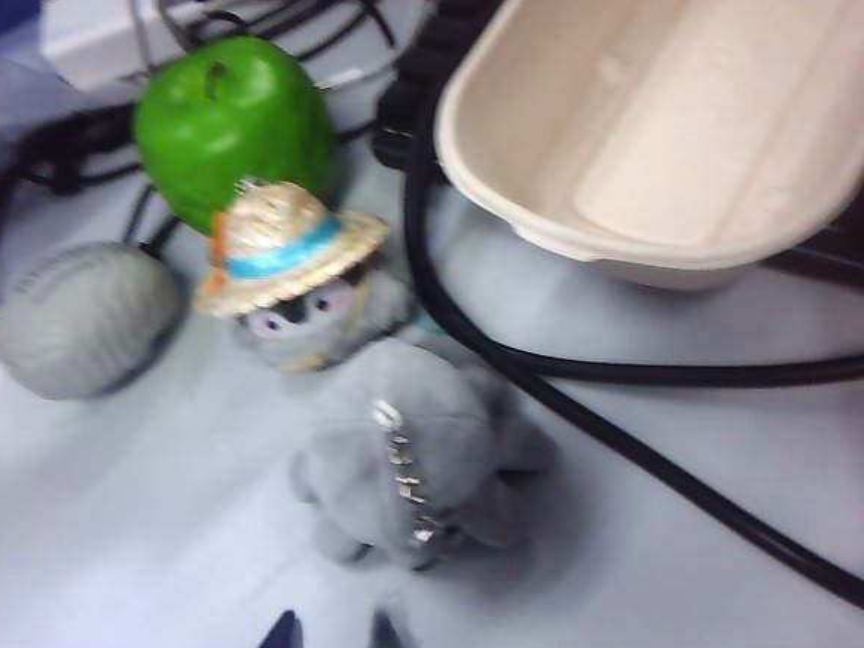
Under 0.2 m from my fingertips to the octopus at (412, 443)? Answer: yes
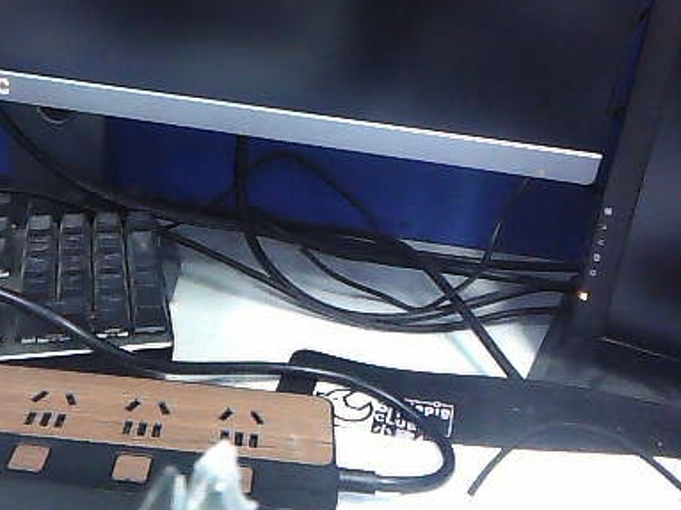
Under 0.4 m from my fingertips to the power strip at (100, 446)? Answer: yes
